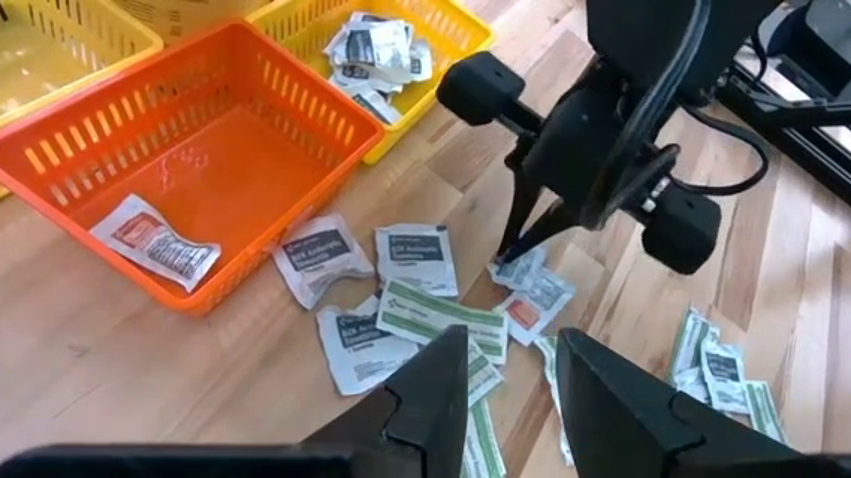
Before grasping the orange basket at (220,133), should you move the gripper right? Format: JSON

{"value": false}

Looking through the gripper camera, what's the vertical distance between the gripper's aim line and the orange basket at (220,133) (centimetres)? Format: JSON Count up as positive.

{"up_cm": 3.4}

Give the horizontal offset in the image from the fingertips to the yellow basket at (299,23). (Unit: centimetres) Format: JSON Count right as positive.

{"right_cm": -12.8}

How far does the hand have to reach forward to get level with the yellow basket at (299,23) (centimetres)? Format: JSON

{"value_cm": 27.0}

